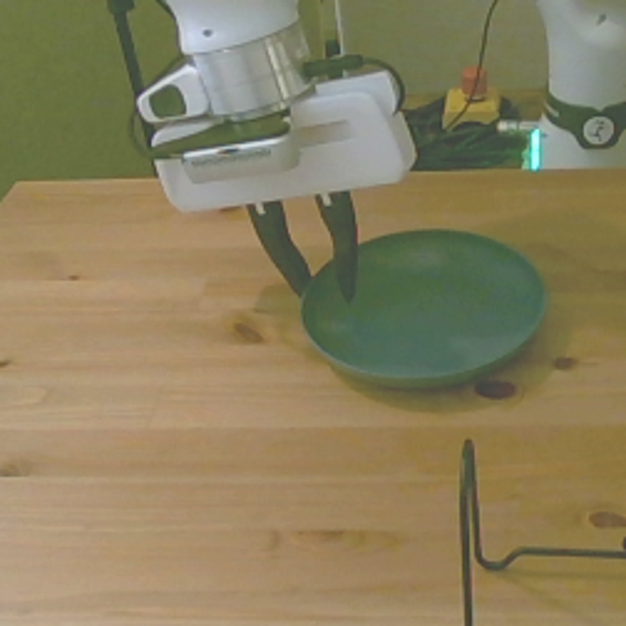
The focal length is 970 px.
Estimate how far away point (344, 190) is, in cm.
73.5
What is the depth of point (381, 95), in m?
0.693
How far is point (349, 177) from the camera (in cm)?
71.6
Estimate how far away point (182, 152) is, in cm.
74.3
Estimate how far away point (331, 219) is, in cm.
74.6
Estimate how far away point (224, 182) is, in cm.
74.4
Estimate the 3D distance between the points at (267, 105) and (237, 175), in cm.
7.1
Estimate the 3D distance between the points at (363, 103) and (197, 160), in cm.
14.7
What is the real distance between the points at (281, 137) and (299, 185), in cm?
3.8
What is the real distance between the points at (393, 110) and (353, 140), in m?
0.036
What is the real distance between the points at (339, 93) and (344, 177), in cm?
6.5
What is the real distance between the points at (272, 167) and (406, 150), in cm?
10.3
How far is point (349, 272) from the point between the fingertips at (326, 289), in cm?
3.7
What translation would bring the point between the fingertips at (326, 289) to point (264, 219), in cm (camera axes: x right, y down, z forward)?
-4.5, -5.6, -3.2
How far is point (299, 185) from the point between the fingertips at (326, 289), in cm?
10.3
